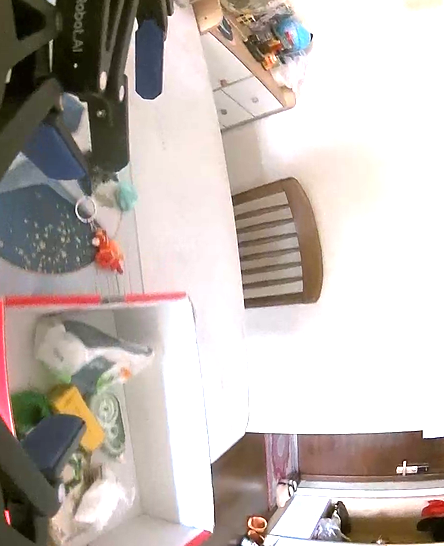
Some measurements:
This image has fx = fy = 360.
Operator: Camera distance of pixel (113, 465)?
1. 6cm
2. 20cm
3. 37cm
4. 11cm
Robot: 3
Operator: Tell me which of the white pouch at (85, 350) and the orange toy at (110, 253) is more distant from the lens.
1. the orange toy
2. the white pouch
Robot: 1
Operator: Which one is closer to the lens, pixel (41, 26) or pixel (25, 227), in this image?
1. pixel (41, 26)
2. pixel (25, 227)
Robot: 1
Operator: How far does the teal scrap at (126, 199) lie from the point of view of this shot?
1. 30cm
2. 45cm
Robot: 2
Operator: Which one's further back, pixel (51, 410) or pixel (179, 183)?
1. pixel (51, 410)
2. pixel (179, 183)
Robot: 2
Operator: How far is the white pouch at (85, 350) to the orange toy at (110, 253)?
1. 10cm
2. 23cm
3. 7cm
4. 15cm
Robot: 4
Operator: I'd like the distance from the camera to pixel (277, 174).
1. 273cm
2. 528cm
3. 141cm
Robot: 3
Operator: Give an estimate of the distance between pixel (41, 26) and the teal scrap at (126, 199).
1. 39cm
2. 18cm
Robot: 1
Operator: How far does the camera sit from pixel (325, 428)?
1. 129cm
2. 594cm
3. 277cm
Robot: 1
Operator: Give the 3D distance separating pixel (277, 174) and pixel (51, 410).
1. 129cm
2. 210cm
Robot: 1
